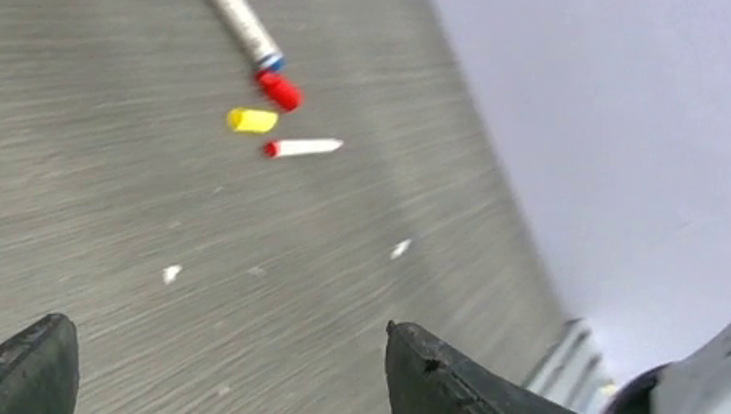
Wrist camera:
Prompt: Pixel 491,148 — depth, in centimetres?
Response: The camera is 78.4 centimetres from pixel 491,148.

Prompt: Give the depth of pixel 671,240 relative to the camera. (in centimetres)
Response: Maybe 75.5 centimetres.

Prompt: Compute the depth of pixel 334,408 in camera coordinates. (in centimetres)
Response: About 40.4 centimetres.

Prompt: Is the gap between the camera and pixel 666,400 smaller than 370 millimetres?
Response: Nope

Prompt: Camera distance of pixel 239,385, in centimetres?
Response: Maybe 34.8 centimetres.

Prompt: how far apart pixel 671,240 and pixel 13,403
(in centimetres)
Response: roughly 74.4 centimetres

